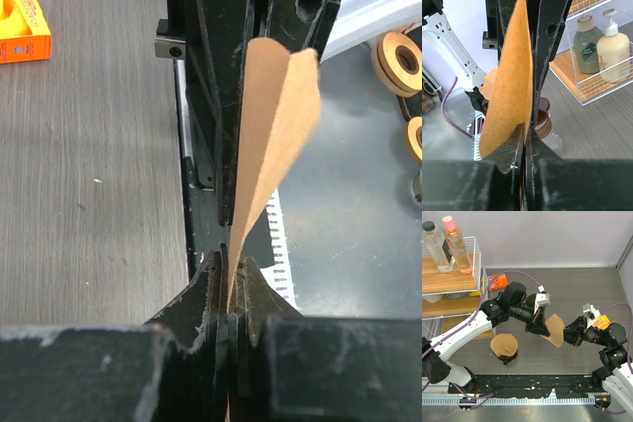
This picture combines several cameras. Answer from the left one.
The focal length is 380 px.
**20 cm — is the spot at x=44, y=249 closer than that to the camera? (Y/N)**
N

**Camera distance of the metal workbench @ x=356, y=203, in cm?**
56.9 cm from the camera.

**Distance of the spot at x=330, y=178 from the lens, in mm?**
562 mm, roughly.

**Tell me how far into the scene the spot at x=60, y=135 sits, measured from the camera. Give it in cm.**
Approximately 42.6 cm.

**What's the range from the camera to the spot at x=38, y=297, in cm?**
It's about 36.8 cm away.

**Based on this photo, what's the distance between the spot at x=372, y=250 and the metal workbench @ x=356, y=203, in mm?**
Looks like 74 mm.

